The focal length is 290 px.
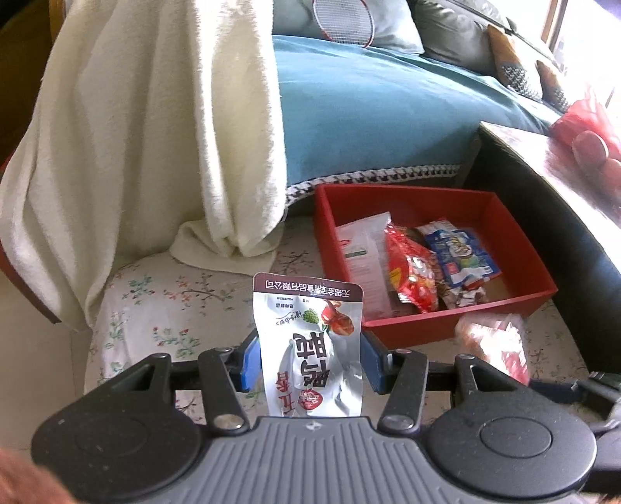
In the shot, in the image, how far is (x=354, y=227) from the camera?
1.013 feet

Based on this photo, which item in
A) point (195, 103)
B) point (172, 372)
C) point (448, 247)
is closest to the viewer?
point (172, 372)

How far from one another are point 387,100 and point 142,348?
0.417 m

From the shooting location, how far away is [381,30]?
671 mm

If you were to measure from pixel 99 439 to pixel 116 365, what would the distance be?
0.806ft

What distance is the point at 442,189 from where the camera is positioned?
36.4cm

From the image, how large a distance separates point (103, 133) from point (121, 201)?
83mm

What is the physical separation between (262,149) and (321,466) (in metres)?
0.255

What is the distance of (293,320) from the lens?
0.131 m

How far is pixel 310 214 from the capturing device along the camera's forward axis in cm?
38.3

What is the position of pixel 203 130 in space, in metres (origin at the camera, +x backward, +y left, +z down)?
(-0.206, 0.088, -0.114)

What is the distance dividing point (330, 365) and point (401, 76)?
1.536ft

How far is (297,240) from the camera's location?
363mm

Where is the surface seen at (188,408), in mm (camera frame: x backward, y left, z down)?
(-207, 102, 114)

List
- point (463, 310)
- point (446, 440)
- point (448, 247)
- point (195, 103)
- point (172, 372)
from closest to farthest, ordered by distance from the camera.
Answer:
point (446, 440) < point (172, 372) < point (195, 103) < point (463, 310) < point (448, 247)

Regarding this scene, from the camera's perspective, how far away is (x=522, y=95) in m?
0.836

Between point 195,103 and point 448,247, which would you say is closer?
point 195,103

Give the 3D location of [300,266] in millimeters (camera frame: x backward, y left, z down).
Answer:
(-337, 13, -4)

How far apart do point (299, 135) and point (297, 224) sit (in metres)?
0.119

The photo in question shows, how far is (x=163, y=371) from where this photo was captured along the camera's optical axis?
78mm

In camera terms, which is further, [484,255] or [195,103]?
[484,255]

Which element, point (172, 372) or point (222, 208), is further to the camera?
point (222, 208)

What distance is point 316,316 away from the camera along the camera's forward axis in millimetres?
134
